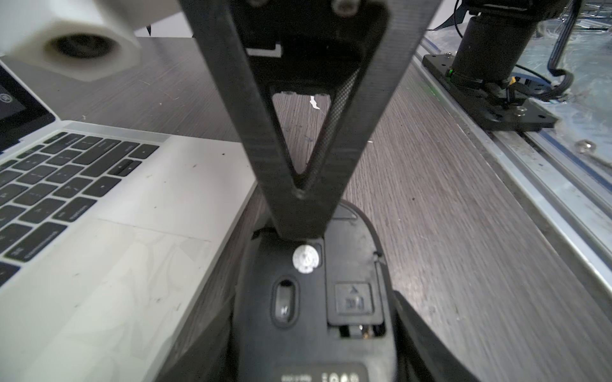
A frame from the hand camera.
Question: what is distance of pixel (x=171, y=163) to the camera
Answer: around 17.0 centimetres

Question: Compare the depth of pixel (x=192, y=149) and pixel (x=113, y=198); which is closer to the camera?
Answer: pixel (x=113, y=198)

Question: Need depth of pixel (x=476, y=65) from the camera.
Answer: around 24.9 centimetres

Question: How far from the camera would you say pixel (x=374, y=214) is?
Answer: around 14.2 centimetres

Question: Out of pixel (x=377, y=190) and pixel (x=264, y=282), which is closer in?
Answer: pixel (x=264, y=282)

